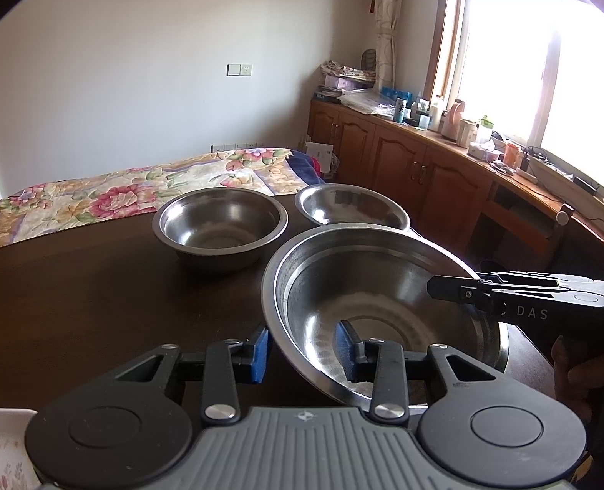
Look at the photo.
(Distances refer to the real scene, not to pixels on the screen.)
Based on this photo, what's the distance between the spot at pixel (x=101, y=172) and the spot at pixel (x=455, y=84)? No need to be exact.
242 cm
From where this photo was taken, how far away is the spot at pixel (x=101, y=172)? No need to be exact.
161 cm
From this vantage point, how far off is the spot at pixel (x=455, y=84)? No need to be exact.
145 cm
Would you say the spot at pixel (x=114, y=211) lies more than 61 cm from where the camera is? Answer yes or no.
yes
